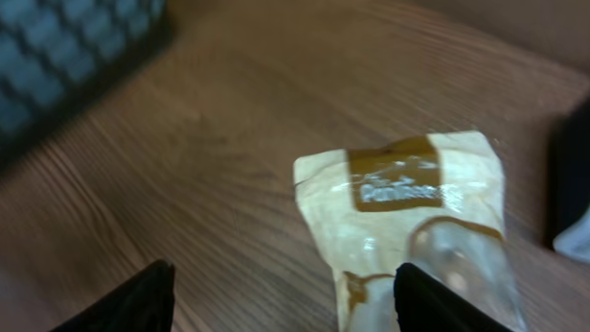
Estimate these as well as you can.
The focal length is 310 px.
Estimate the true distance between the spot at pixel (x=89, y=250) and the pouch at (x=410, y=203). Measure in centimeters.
26.9 cm.
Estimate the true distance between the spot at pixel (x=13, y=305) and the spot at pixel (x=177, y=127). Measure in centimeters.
19.8 cm.
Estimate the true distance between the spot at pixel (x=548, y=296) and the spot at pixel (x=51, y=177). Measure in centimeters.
42.8 cm.
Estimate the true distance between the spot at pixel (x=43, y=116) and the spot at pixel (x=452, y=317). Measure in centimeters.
36.5 cm.
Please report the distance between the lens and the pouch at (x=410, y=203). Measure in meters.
0.237 m.
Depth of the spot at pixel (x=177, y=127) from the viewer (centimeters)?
31.0 cm.
